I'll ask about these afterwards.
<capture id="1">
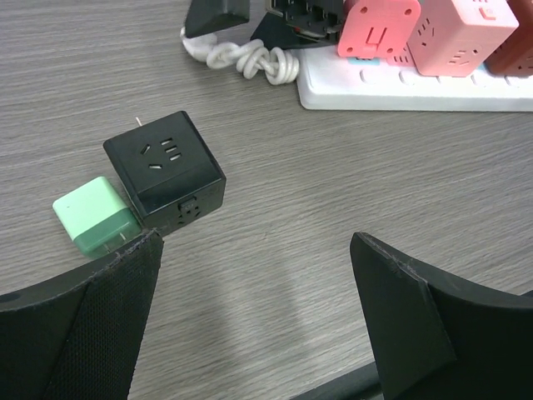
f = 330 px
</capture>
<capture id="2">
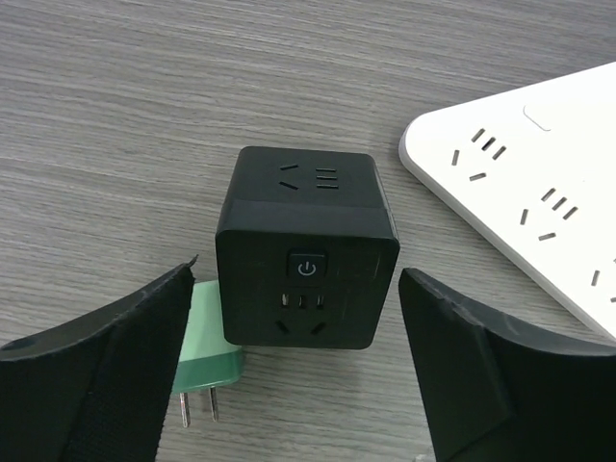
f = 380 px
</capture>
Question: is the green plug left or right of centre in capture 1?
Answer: Left.

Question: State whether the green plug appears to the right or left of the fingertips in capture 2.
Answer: Left.

